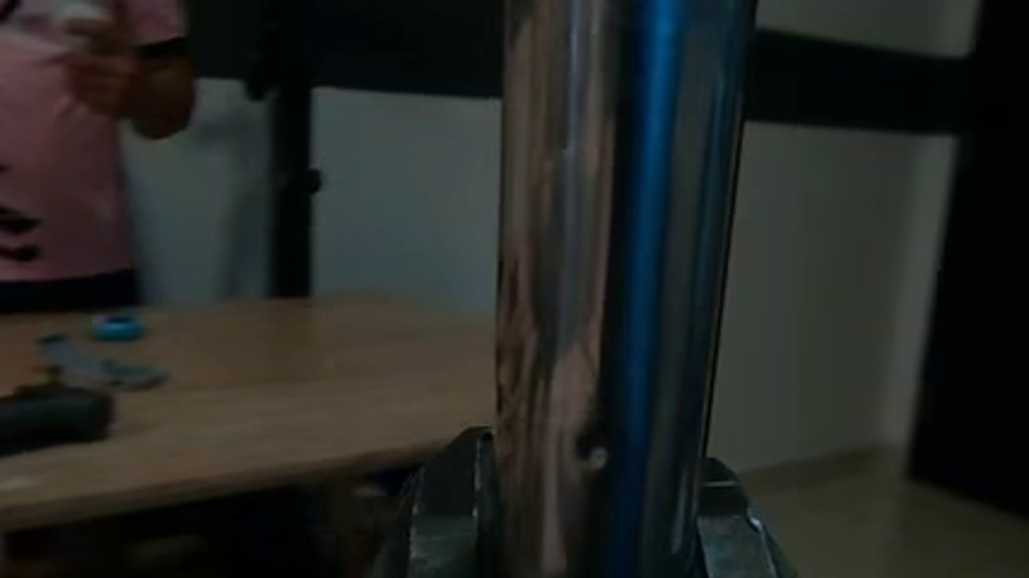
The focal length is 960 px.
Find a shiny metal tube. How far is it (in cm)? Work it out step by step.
Position in the image: (577, 569)
Edge pixels: (500, 335), (715, 343)
Apparent size = sqrt((715 - 500)^2 + (343 - 335)^2) = 215 px
True size: about 1.6 cm
Depth = focal length * true size / apparent size = 960 * 1.6 / 215 = 7.1 cm
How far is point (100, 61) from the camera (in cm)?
97.7
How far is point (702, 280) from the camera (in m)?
0.068
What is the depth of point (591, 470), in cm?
7.0
